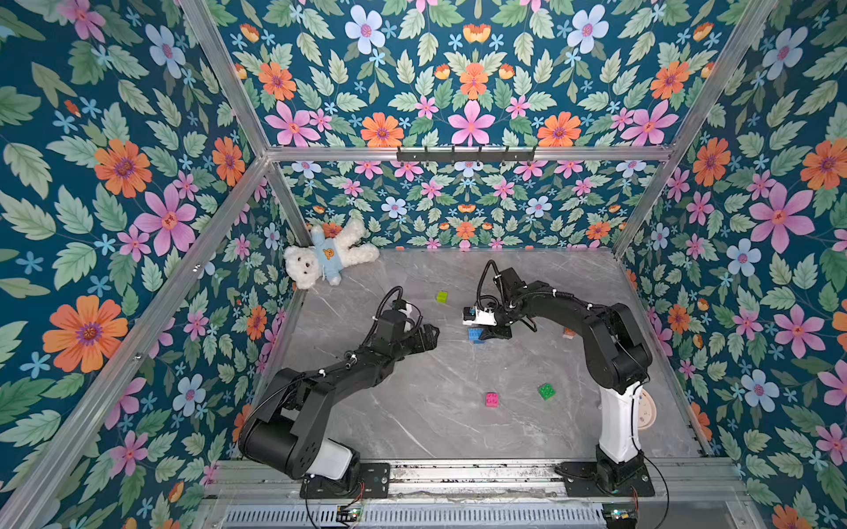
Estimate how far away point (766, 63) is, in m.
0.70
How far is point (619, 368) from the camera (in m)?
0.54
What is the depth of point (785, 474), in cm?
65.6
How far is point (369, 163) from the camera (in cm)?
98.8
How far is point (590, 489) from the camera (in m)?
0.73
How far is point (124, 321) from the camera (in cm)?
56.9
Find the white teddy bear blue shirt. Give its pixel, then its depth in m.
(327, 256), 1.097 m
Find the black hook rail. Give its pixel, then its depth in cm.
(405, 154), 93.0 cm
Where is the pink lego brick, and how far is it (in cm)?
(491, 398), 85.9 cm
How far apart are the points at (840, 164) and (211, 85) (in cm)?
128.4
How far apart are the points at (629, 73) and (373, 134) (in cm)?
67.9
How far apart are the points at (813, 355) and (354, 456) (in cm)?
91.1
